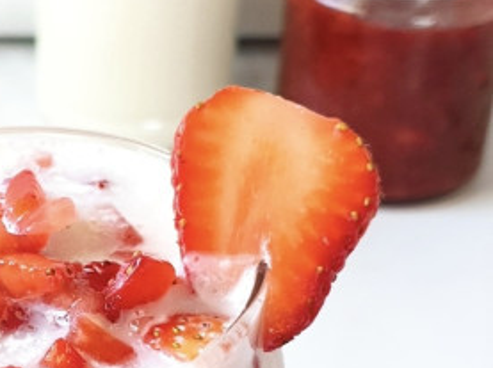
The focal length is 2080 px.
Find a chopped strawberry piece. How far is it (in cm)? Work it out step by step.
Pixel: (273, 196)
Opposite edges: (221, 89), (323, 303)
Size in the image = √((323 - 221)² + (303 - 89)²) = 237 px
Real size ≈ 3.4 cm
Distance = focal length × real size / size in the image = 2080 × 3.4 / 237 = 29.8 cm
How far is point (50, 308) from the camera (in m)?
0.303
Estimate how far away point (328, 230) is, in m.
0.298
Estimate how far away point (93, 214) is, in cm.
32.4
